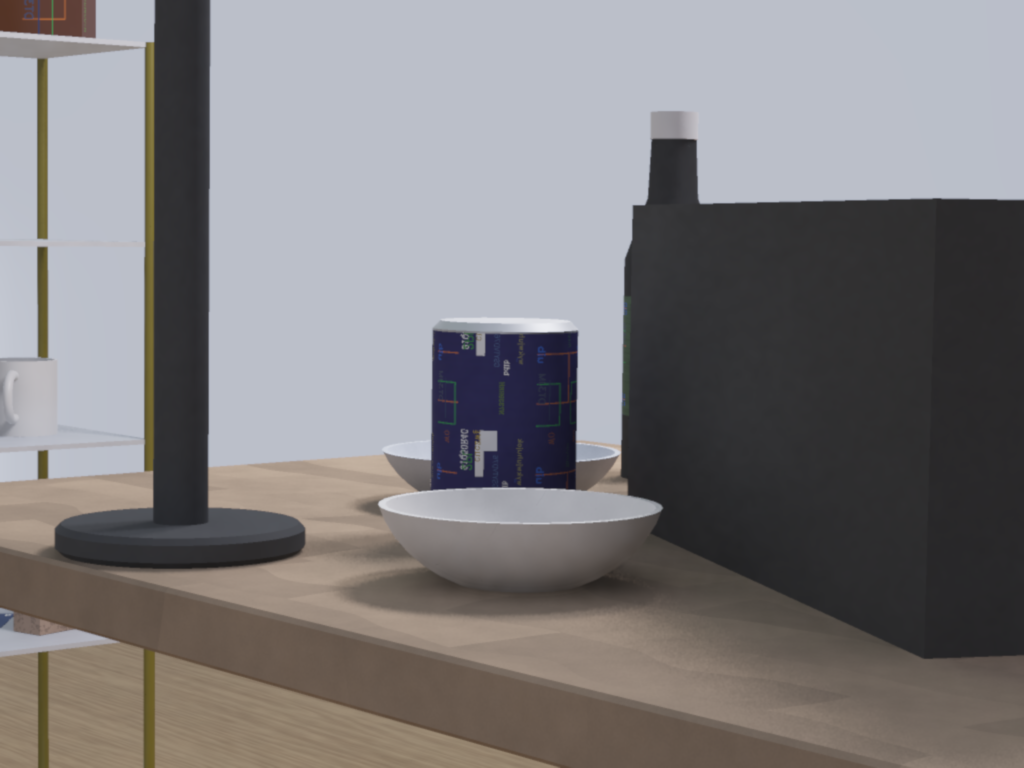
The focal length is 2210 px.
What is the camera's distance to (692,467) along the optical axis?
1078mm

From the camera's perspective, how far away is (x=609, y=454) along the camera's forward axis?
1267 millimetres

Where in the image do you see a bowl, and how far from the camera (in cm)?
(520, 545), 92.2 cm

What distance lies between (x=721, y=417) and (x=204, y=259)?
10.05 inches

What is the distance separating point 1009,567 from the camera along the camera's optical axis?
0.82 meters

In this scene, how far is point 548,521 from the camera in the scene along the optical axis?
40.63 inches

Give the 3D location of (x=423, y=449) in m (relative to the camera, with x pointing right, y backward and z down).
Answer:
(-0.052, -1.297, 0.038)

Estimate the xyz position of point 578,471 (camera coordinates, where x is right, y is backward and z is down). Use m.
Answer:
(0.036, -1.207, 0.048)

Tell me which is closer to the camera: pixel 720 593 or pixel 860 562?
pixel 860 562

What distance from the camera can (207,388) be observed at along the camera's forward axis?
105.5 centimetres

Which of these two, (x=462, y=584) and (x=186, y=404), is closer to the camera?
(x=462, y=584)

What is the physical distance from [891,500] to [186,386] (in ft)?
1.19

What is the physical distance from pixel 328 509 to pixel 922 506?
0.48 m

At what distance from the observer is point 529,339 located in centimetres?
108.9

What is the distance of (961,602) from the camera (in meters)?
0.82

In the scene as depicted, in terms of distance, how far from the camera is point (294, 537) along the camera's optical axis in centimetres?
104.3

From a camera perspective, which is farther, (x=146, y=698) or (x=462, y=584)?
(x=146, y=698)

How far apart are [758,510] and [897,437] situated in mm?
157
